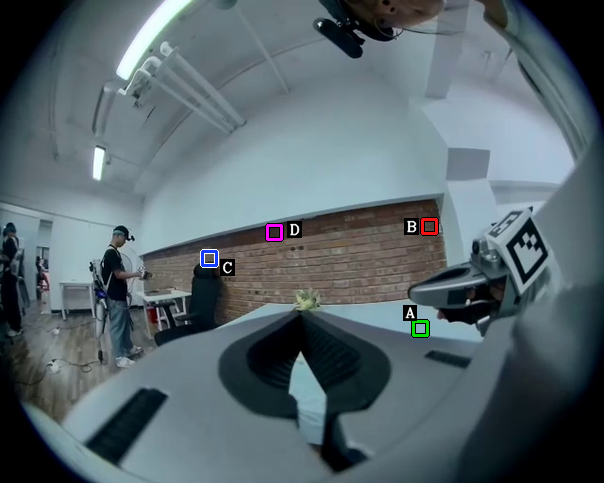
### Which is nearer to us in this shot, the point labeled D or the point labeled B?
The point labeled B.

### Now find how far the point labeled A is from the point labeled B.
72.2 cm.

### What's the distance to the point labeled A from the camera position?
43.9 cm.

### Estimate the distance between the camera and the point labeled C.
147.9 cm.

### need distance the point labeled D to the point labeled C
92.5 cm.

